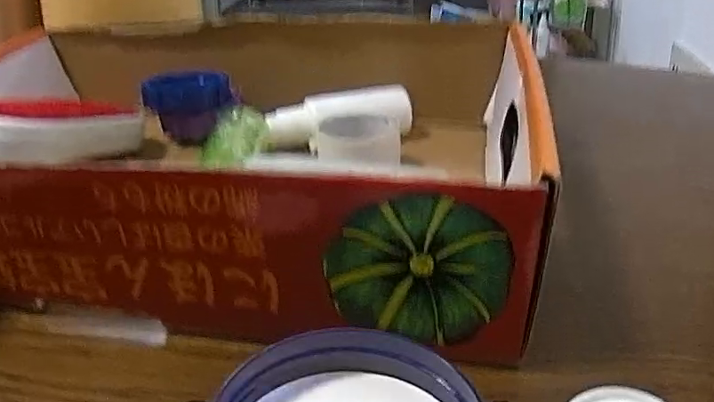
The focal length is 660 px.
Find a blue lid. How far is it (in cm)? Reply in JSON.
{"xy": [177, 92], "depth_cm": 36.8}
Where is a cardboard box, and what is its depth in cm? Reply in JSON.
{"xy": [216, 253], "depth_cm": 21.3}
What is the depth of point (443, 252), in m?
0.198
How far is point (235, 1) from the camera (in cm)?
422.0
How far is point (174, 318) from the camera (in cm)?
23.5
